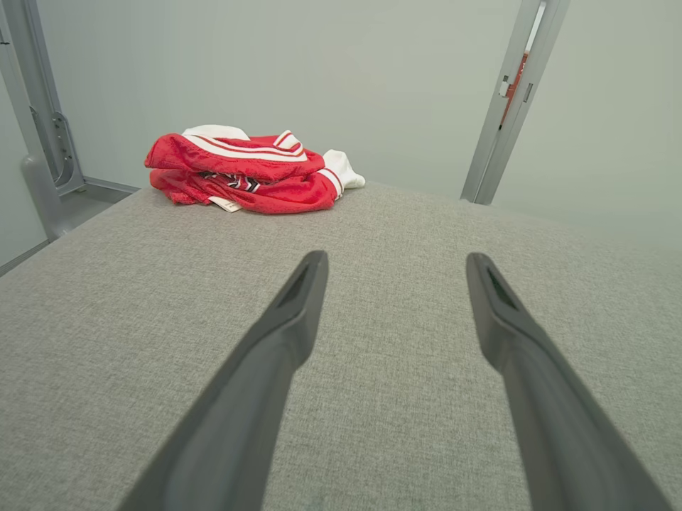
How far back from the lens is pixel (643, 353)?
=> 9.4 inches
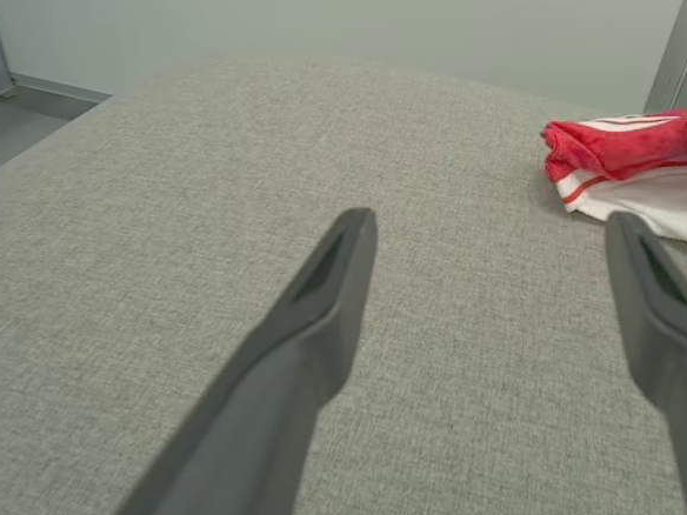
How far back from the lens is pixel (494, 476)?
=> 7.5 inches
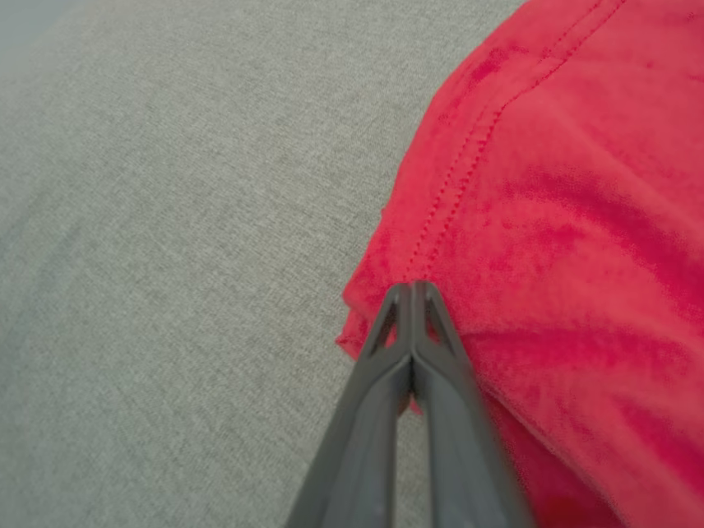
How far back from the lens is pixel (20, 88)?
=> 12.7 inches
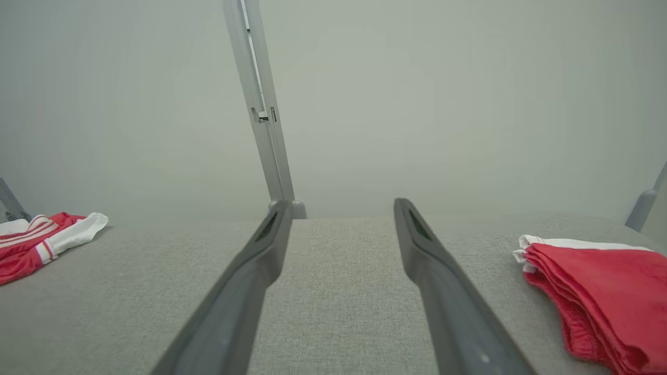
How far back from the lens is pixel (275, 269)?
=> 3.4 inches
